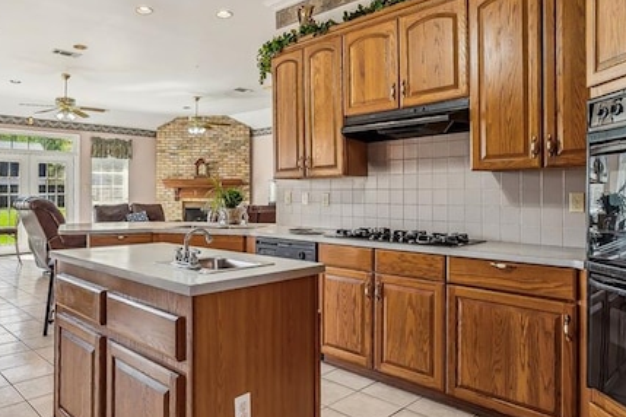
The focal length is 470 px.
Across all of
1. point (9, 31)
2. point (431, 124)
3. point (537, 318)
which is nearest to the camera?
point (537, 318)

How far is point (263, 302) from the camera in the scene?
1675 millimetres

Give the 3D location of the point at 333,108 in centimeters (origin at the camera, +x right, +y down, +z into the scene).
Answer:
(14, -73, 346)

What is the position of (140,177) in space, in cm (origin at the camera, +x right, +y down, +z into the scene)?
(-385, -70, 1017)

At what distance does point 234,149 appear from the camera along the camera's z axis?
1034cm

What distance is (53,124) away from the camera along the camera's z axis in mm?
8655

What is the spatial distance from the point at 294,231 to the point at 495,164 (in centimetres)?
155

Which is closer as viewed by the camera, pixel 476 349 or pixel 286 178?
pixel 476 349

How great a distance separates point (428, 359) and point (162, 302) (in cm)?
171

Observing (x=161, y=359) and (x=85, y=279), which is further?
(x=85, y=279)

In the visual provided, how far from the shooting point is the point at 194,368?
4.83ft

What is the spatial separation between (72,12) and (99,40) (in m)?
0.84

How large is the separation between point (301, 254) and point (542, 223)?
1.47 meters

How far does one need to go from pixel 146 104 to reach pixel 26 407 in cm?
724

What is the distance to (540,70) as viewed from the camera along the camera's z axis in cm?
260

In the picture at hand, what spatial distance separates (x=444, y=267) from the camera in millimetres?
2652

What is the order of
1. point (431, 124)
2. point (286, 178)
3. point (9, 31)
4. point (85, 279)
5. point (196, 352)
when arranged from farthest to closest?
1. point (9, 31)
2. point (286, 178)
3. point (431, 124)
4. point (85, 279)
5. point (196, 352)

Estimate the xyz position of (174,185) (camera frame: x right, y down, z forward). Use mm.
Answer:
(-3034, -496, 10037)

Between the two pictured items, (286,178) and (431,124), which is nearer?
(431,124)

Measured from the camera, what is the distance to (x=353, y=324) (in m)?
3.05

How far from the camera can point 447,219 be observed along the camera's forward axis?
327 cm

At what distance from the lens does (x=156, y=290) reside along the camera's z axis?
160 cm

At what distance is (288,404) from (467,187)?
6.43 ft
